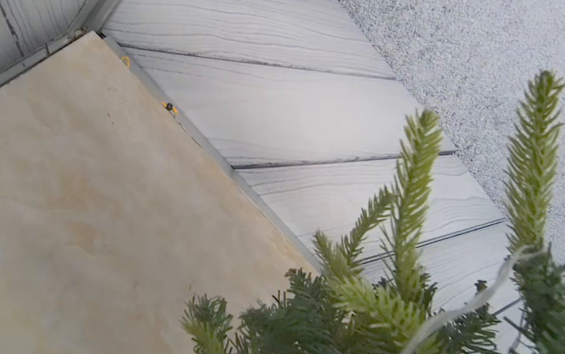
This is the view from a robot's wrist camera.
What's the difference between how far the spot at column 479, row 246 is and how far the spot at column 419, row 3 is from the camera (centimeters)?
About 16.4cm further away.
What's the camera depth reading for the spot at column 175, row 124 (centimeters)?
55.8cm, roughly.
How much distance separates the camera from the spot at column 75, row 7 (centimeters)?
It's roughly 45.2cm from the lens.
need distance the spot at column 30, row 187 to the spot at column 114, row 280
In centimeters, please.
Roughly 11.7cm in a straight line.
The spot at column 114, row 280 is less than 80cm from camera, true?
Yes
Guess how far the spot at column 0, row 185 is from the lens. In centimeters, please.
Its depth is about 34.0cm.
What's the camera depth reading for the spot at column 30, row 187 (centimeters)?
Depth: 36.1cm.
